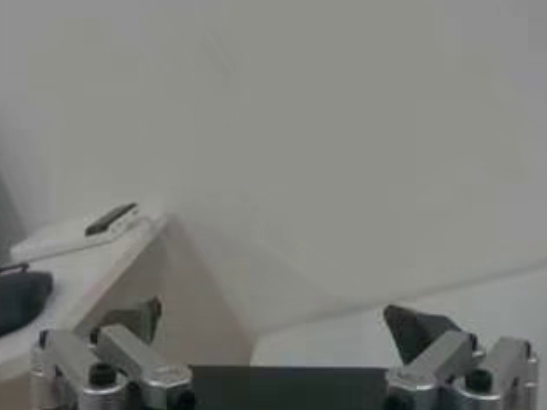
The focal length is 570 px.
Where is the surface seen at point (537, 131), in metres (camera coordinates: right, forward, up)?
(0.305, 0.665, 0.086)

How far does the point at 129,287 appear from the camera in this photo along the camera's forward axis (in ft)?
2.672

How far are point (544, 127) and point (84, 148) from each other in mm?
578

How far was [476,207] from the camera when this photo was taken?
70.2cm

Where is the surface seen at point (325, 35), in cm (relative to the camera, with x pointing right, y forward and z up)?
(6.1, 67.1, 20.1)

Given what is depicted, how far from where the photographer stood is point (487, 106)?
667mm

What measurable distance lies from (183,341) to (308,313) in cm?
18.9

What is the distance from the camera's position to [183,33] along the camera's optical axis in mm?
698

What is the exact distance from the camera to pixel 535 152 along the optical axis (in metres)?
0.672

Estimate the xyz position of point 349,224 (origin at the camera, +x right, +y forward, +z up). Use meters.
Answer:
(0.096, 0.734, -0.025)

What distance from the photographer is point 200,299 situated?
0.801m

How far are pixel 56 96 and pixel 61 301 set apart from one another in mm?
329

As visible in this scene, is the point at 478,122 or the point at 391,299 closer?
the point at 478,122

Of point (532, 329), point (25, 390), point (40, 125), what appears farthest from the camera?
point (25, 390)

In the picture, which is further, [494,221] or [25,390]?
[25,390]

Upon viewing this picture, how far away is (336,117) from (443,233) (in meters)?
0.196

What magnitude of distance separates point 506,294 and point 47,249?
1.821ft

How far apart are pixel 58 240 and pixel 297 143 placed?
0.325 metres

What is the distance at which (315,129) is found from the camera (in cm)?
70.7

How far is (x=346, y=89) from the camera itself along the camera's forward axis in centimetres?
68.6

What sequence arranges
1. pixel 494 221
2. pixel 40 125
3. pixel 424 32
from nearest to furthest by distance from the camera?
pixel 424 32, pixel 494 221, pixel 40 125

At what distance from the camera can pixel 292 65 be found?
68.8 cm

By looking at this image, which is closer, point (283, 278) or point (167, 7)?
point (167, 7)
